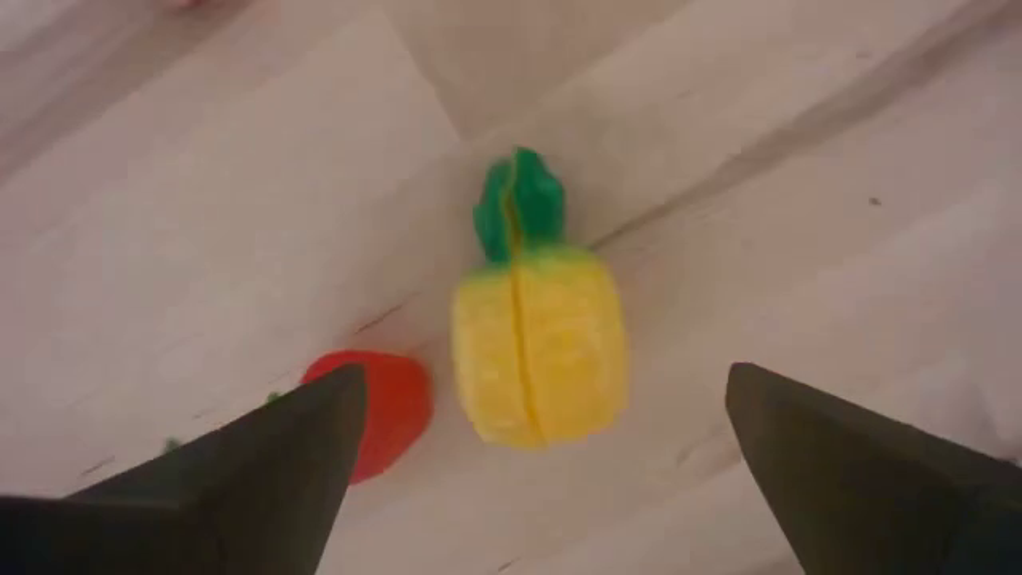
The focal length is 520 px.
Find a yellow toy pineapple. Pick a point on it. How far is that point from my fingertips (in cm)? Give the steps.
Where the fingertips would meet: pixel (555, 377), depth ≈ 10.9 cm
Yellow toy pineapple: pixel (540, 368), depth ≈ 12.6 cm
Forward = object depth − fingertip depth = 12.6 − 10.9 = 1.7 cm
Right of the fingertips ≈ -0.2 cm
Down from the fingertips ≈ 0.1 cm
Total distance = √(forward² + right² + down²) = √(1.7² + (-0.2)² + 0.1²) = 1.7 cm
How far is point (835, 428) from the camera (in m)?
0.077
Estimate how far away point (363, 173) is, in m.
0.163
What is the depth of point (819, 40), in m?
0.152
